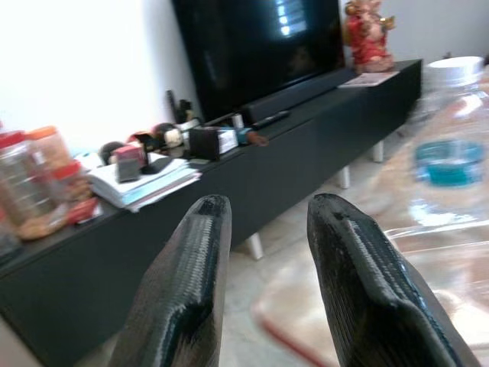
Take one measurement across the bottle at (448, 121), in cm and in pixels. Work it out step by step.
Real size ~ 13.3 cm
Edges: (447, 223), (450, 58)
Size in the image = sqrt((450 - 447)**2 + (223 - 58)**2) = 165 px
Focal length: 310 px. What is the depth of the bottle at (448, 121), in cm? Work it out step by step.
Distance from the camera = focal length * real size / size in the image = 310 * 13.3 / 165 = 25.0 cm
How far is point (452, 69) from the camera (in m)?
0.22
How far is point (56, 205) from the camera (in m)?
0.83
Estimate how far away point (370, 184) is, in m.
0.34
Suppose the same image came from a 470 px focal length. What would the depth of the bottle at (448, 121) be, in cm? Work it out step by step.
Distance from the camera = focal length * real size / size in the image = 470 * 13.3 / 165 = 37.9 cm
